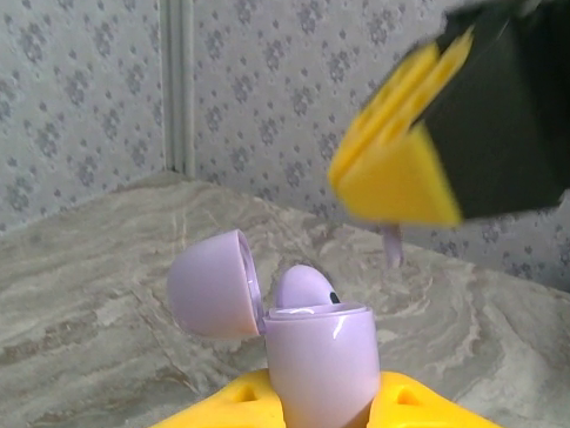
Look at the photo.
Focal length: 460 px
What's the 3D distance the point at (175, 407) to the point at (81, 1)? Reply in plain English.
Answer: Straight-line distance, the point at (175, 407) to the point at (81, 1): 57.8 centimeters.
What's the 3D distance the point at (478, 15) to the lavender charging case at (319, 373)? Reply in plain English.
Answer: Straight-line distance, the point at (478, 15) to the lavender charging case at (319, 373): 11.4 centimeters.
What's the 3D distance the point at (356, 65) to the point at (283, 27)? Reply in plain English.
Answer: Straight-line distance, the point at (356, 65) to the point at (283, 27): 14.0 centimeters.
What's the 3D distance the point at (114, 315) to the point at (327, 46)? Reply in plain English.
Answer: Straight-line distance, the point at (114, 315) to the point at (327, 46): 51.6 centimeters.
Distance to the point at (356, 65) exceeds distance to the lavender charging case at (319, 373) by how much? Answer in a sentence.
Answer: The depth offset of the point at (356, 65) relative to the lavender charging case at (319, 373) is 66.0 centimeters.
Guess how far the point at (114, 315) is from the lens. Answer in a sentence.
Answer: The depth of the point at (114, 315) is 49.9 centimeters.
